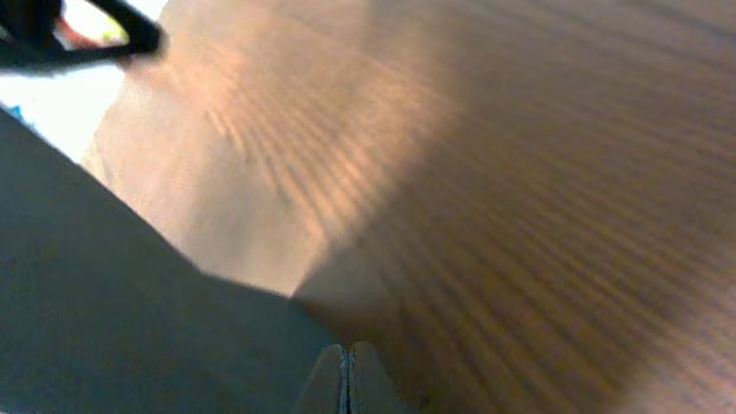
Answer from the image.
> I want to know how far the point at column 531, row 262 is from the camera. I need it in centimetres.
I'd say 23.3 centimetres.
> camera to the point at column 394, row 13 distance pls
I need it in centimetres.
I'd estimate 36.3 centimetres.
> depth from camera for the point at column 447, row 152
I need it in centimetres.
Roughly 28.8 centimetres.
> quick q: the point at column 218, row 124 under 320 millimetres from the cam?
No.
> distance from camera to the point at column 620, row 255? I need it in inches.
8.2 inches.
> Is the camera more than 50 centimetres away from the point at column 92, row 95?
Yes.
